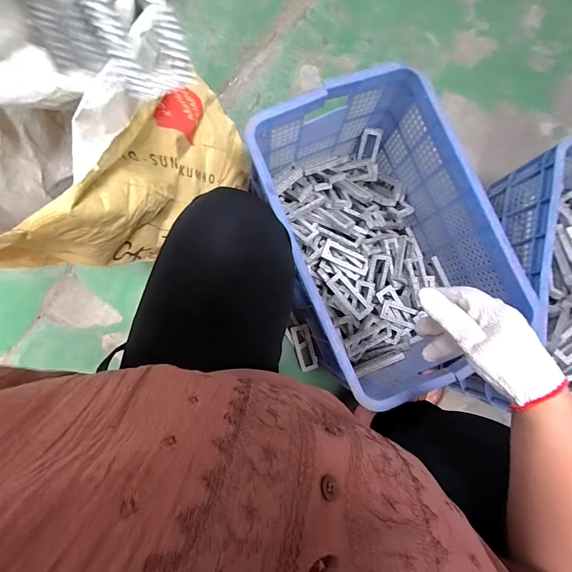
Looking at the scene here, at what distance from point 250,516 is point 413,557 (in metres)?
0.09

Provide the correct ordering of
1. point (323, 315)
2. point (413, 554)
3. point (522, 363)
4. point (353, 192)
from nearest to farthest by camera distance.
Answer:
point (413, 554) < point (522, 363) < point (323, 315) < point (353, 192)

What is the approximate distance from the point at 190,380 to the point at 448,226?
602 mm

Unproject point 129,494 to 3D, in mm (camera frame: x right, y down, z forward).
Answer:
(-64, 85, 127)

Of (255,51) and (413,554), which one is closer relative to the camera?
(413,554)

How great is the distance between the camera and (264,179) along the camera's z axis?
0.51 meters

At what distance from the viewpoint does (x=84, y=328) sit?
73.4cm

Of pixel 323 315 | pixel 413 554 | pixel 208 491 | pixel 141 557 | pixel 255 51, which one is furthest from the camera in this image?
pixel 255 51

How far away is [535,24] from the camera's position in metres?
0.88

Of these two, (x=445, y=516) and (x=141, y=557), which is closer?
(x=141, y=557)

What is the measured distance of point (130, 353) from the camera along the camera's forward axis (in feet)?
1.18

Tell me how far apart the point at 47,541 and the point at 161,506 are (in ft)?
0.12

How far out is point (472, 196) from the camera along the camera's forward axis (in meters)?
0.54

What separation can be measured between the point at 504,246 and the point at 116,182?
57.3 centimetres

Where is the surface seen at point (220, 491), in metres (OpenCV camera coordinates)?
(-0.030, 0.095, 0.145)

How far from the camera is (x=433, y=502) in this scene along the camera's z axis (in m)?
0.20

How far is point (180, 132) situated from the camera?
0.46 metres

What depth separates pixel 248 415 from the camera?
18.9 cm

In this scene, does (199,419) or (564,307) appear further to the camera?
(564,307)

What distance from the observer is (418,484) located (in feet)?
0.69

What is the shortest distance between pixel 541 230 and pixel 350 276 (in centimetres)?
35.5

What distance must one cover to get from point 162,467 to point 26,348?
2.599 feet

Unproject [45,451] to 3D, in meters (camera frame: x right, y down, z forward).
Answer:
(-0.108, 0.075, 0.141)
